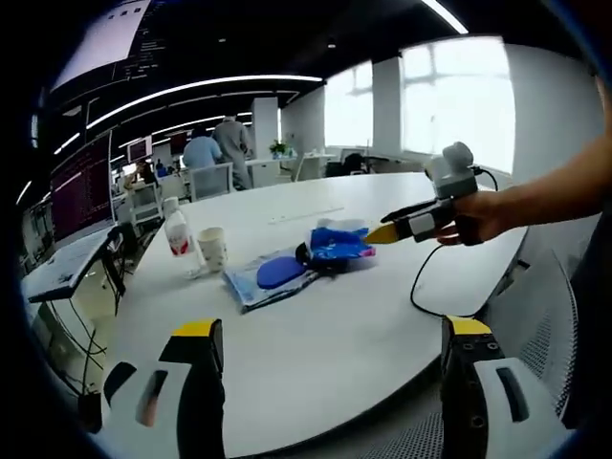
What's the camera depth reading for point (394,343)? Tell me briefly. In camera coordinates, point (394,343) has a depth of 240 mm.
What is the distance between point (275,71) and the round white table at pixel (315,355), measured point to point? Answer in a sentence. In the real scene, point (275,71) and the round white table at pixel (315,355) are separated by 4885 mm, point to point.
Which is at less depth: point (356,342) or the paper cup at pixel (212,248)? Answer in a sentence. Comparing how far point (356,342) and the paper cup at pixel (212,248) are from the camera, the nearer is point (356,342).
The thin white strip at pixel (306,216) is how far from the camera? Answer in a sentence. The estimated depth of the thin white strip at pixel (306,216) from the camera is 683 mm.
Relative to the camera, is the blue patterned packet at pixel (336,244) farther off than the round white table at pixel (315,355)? Yes.
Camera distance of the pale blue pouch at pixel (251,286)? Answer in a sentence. The distance from the camera to the pale blue pouch at pixel (251,286) is 348 mm.
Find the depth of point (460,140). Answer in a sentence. Seen from the camera, point (460,140) lies at a depth of 1943 mm.
